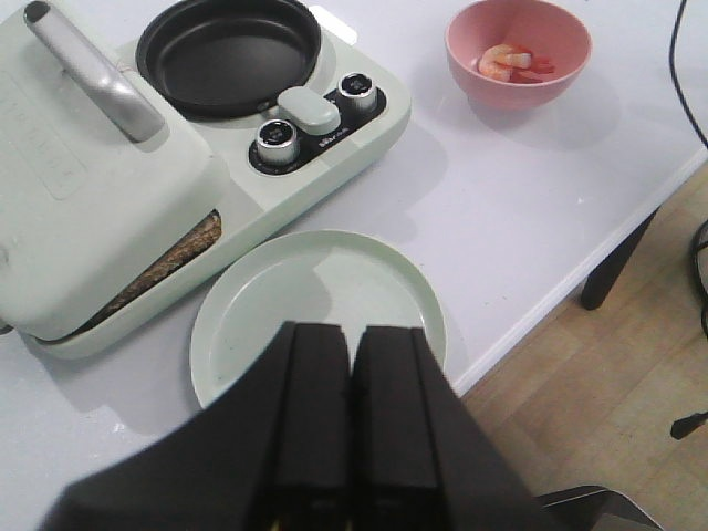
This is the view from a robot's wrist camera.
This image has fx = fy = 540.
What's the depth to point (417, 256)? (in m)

Point (417, 256) sits about 0.450 m away.

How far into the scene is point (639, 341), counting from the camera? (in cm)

Around 124.1 cm.

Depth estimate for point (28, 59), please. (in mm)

406 mm or so.

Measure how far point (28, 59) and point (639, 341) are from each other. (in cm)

About 127.3 cm apart.

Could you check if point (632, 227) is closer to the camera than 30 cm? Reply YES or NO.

NO.

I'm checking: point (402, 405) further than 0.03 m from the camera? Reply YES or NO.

YES.

